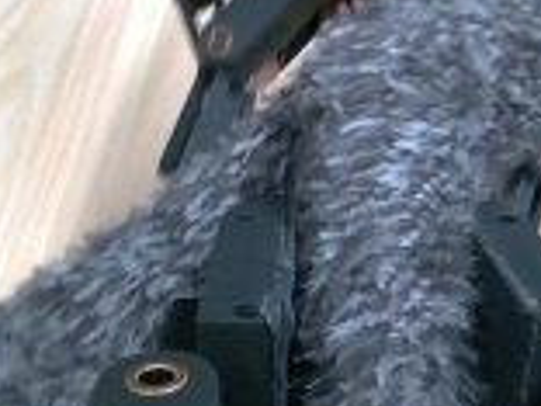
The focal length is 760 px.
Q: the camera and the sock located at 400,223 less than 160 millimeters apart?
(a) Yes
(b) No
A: (a)
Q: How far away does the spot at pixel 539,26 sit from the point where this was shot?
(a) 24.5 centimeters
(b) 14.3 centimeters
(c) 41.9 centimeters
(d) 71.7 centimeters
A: (b)
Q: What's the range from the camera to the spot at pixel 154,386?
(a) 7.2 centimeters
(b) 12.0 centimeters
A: (a)
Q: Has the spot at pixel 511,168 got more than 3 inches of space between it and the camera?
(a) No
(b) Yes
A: (b)
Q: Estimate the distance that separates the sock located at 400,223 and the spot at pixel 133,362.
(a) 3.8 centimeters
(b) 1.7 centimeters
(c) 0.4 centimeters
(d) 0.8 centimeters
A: (a)
